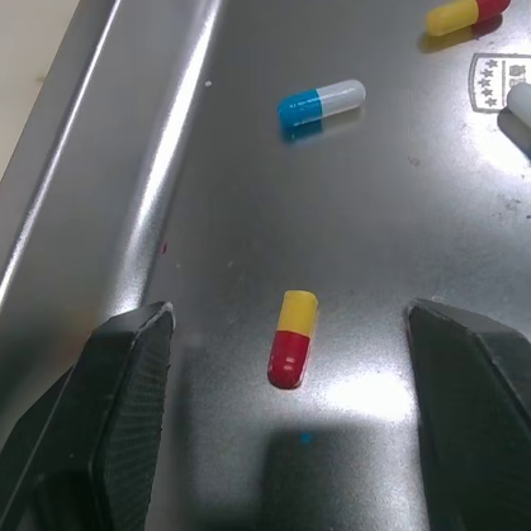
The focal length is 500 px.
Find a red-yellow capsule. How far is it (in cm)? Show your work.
Location: (299, 309)
Edges: (281, 388), (304, 292)
Size in pixels = √((304 − 281)² + (388 − 292)²) = 99 px
Real size ≈ 2.1 cm
Distance = focal length × real size / size in pixels = 500 × 2.1 / 99 = 10.6 cm
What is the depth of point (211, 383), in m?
0.10
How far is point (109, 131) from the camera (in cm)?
12.1
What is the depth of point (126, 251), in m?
0.12
